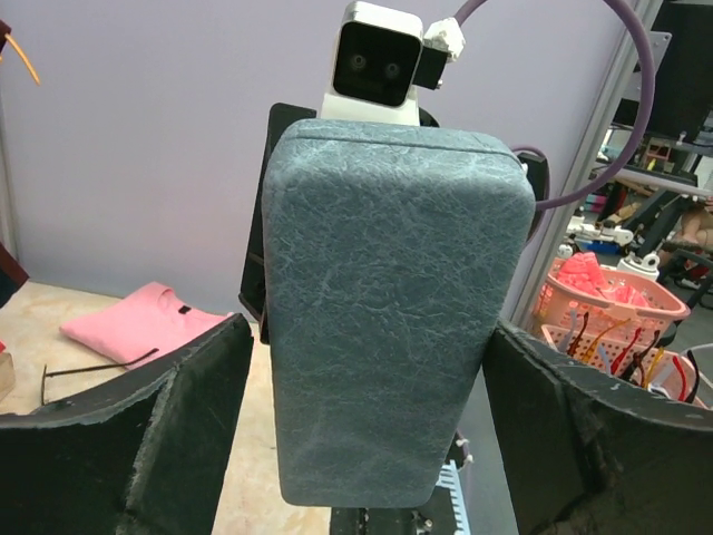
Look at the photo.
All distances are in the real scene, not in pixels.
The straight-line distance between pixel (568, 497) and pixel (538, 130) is 76.6 cm.
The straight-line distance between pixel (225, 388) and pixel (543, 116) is 76.1 cm.
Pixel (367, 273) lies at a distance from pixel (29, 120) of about 90.9 cm.
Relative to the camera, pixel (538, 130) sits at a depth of 74.2 cm.
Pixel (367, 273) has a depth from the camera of 11.1 cm.
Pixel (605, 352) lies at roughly 82.9 cm from the camera.
